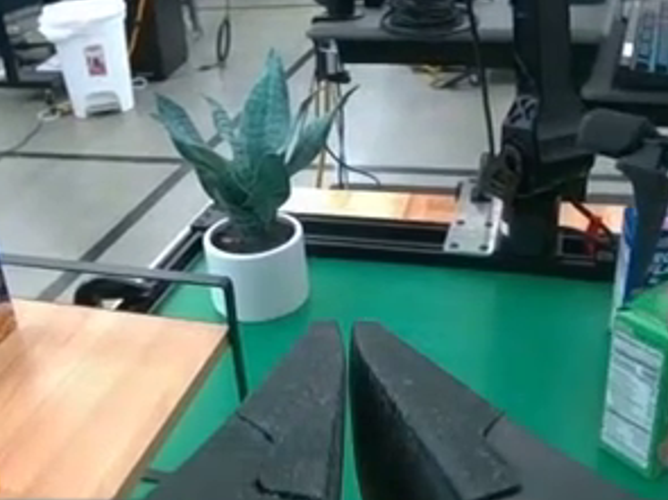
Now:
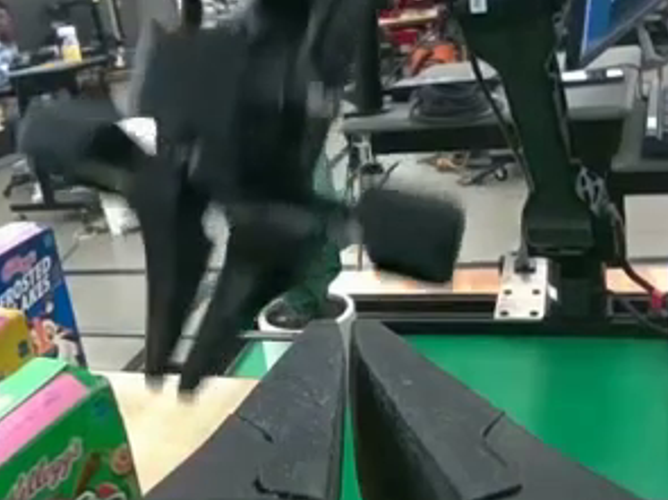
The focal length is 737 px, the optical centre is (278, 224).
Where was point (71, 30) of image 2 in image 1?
out of view
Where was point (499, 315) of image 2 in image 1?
[449, 247]
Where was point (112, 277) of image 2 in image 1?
[73, 161]
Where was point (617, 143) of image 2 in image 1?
[589, 70]
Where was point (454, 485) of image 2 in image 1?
on the gripper
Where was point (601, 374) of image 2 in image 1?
[542, 316]
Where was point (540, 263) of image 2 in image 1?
[496, 196]
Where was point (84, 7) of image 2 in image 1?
out of view
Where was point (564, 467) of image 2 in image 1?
on the gripper
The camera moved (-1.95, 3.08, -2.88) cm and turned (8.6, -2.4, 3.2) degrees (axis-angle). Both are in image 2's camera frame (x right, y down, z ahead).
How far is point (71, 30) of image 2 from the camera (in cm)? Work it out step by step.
Match in image 1: out of view, so can't triangulate
Depth ≈ 465.1 cm
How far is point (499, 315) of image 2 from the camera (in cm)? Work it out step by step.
Match in image 1: (449, 247)
Lens distortion: small
Without the rotation = (449, 247) rotated by (-8.6, 2.4, -3.2) degrees = (489, 349)
Parallax in y = 349 - 315 = 34 px
Pixels from centre = 349 - 224 = 125 px
Depth = (focal length × move down - pixels from centre × move ahead) / parallax = (737 × 3.08 - 125 × (-2.88)) / 34 = (2269.96 - (-360)) / 34 = 2629.96 / 34 = 77.4 cm
